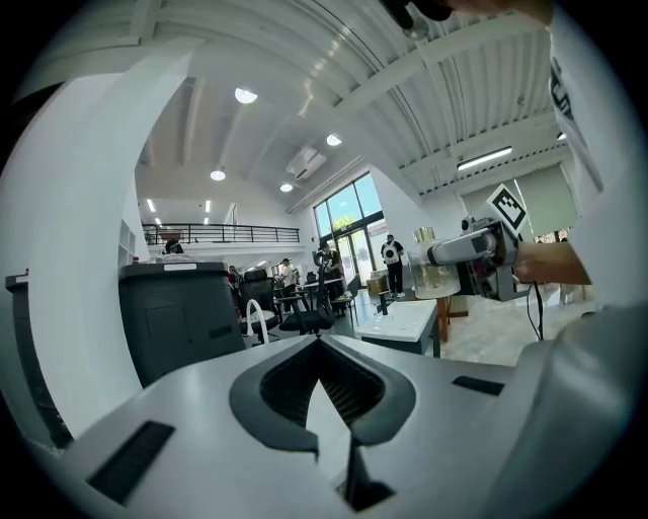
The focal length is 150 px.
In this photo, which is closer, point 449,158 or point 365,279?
point 449,158

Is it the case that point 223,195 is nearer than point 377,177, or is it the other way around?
point 377,177

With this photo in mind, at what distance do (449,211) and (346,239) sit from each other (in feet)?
10.389

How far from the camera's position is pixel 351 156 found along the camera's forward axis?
4185 mm

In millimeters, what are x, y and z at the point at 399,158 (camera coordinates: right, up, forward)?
(1201, 1544, 1932)

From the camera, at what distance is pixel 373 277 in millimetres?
4226

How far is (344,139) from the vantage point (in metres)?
1.288

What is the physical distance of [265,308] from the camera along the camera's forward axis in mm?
1853

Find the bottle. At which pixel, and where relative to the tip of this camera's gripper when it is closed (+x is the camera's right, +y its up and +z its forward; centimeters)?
(437,277), offset (14.4, 3.1, 6.0)

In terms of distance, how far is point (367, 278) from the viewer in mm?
4760

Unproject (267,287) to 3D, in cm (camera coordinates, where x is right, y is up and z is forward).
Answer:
(-70.9, -37.2, 197.3)

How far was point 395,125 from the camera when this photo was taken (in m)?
1.318

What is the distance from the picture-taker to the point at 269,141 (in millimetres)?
3781

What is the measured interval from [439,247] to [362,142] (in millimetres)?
1779

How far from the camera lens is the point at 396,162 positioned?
2.028 meters

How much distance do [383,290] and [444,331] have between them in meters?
2.412

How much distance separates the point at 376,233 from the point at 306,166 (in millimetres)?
2994

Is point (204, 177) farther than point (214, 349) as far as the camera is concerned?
Yes
